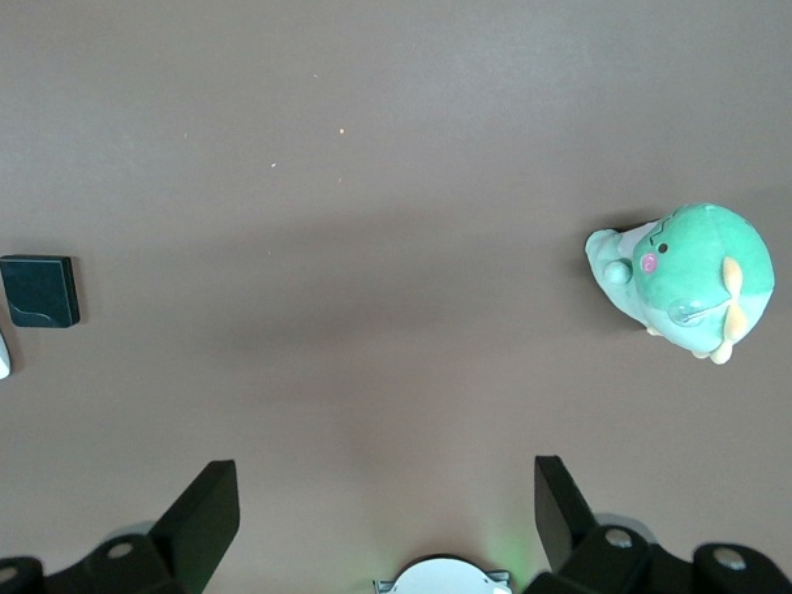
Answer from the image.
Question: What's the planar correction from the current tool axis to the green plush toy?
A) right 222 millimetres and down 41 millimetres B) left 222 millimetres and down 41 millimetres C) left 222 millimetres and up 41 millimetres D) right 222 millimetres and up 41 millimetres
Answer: D)

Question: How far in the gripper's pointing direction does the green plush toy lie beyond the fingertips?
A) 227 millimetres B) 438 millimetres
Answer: A)

